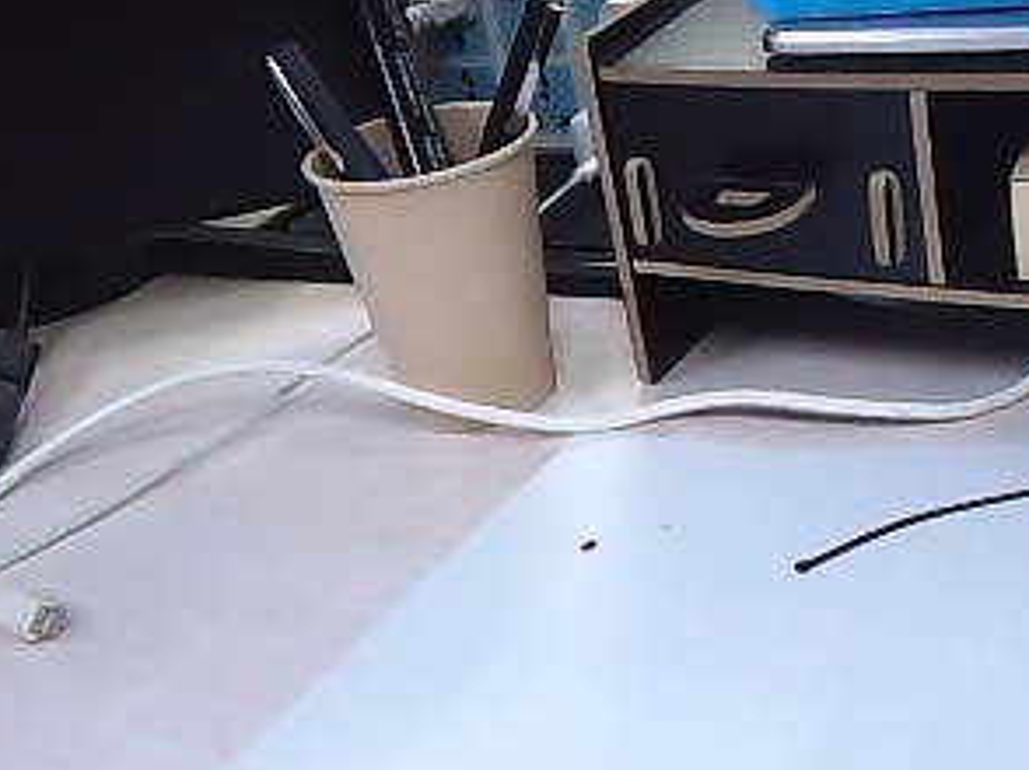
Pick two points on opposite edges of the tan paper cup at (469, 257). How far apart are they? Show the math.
Physical span ≈ 6.1 cm
Opposite edges: (350, 267), (541, 251)
Span in the image = √((541 - 350)² + (267 - 251)²) = 192 px
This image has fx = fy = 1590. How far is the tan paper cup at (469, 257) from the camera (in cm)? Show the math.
Depth = focal length × physical span / span in the image = 1590 × 6.1 / 192 = 50.5 cm
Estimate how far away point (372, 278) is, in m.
0.508
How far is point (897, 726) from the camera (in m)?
0.363
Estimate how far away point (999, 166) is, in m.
0.463
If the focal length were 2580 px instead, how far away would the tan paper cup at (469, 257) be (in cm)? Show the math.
Depth = focal length × physical span / span in the image = 2580 × 6.1 / 192 = 82.0 cm
